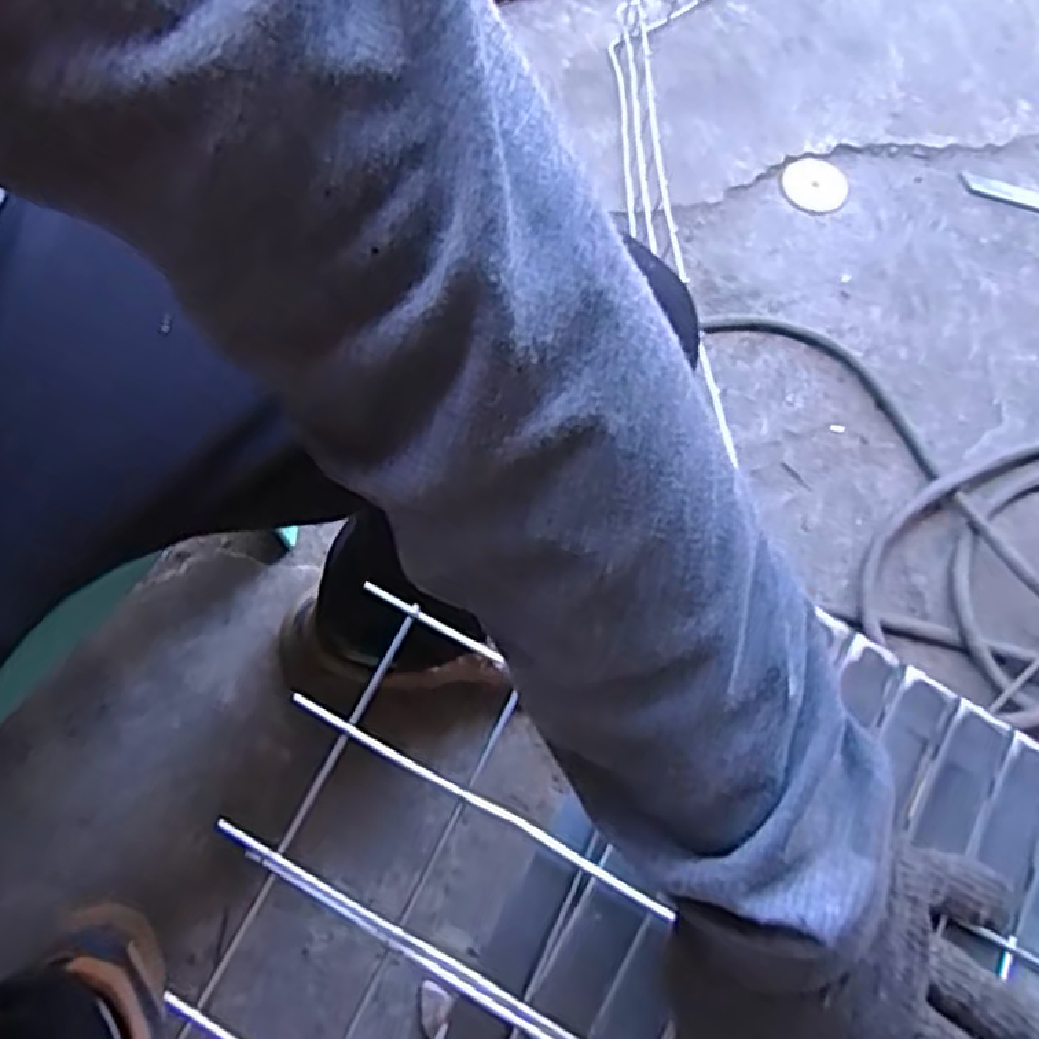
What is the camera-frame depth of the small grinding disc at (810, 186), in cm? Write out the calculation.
Edges: (779, 186), (849, 186)
True size across the view ≈ 7.8 cm
Apparent size = 849 - 779 = 70 px
Focal length ≈ 920 px
Depth = focal length × true size / apparent size = 920 × 7.8 / 70 = 102.5 cm
